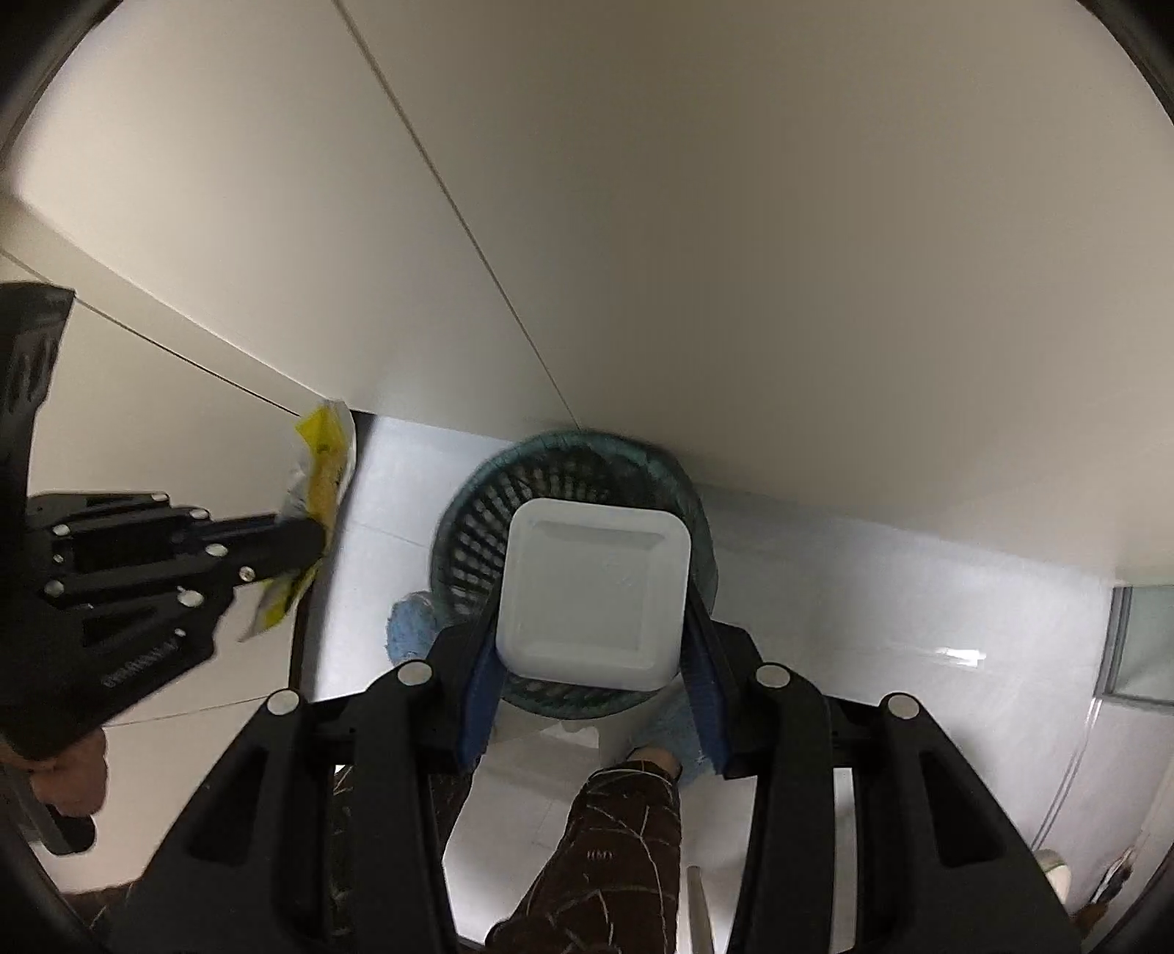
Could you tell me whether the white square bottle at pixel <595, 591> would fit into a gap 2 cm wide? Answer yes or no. No
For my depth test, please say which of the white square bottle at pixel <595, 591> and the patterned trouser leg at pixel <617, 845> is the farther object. patterned trouser leg
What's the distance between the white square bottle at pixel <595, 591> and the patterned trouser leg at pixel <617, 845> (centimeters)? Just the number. 43.8
